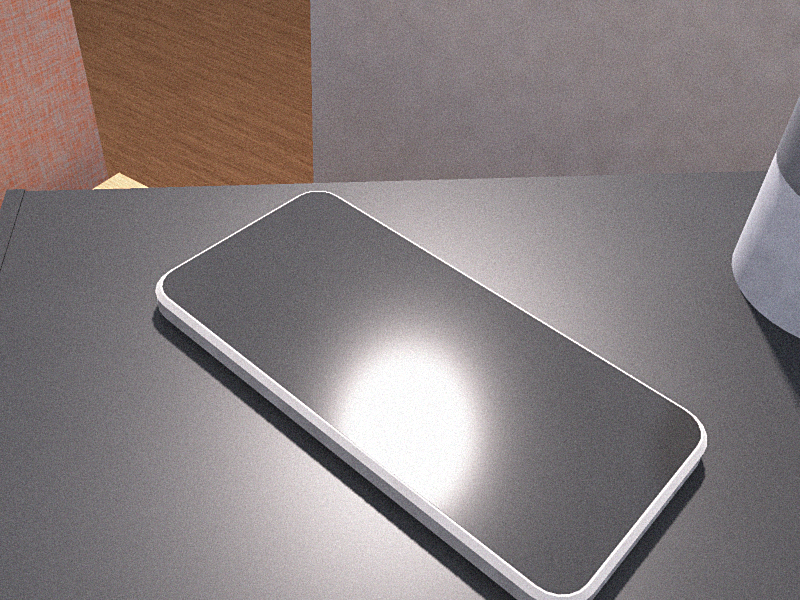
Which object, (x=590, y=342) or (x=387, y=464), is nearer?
(x=387, y=464)

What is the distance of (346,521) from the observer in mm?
200

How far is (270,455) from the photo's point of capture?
0.21m

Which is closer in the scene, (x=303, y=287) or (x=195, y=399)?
(x=195, y=399)

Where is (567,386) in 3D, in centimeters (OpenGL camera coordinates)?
(4.3, -2.2, -22.3)

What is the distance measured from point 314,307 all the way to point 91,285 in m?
0.07

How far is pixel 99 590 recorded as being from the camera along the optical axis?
0.18 metres

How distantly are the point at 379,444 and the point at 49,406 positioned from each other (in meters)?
0.09

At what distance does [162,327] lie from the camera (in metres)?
0.24

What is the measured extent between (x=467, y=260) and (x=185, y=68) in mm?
2343

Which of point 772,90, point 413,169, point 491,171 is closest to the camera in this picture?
point 772,90

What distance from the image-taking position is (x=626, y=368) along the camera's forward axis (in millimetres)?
239

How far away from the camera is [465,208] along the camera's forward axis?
0.29 m

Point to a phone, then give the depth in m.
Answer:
(440,393), 0.219 m

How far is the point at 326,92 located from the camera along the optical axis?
1107mm

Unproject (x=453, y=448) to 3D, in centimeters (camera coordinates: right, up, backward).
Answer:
(1.3, -3.5, -20.7)

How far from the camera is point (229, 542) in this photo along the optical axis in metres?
0.20
